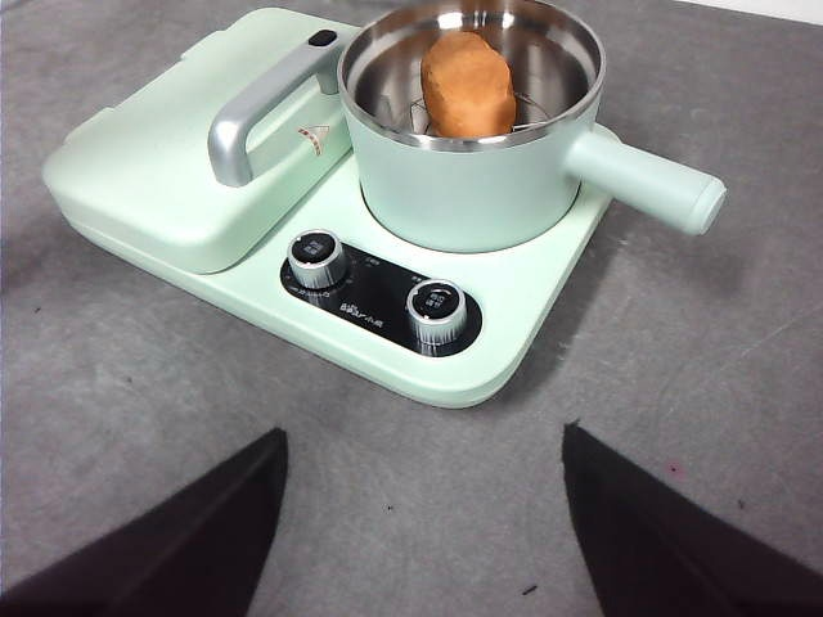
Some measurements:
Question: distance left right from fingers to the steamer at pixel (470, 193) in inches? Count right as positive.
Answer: 1.1

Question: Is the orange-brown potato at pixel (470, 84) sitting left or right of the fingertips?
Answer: right

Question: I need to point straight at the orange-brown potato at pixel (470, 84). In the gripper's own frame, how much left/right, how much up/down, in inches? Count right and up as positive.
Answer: [1.1, 2.8]

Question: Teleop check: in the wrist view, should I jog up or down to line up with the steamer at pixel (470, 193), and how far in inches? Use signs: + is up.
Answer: 0.5

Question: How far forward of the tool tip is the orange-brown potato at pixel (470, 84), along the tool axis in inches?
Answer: 10.1

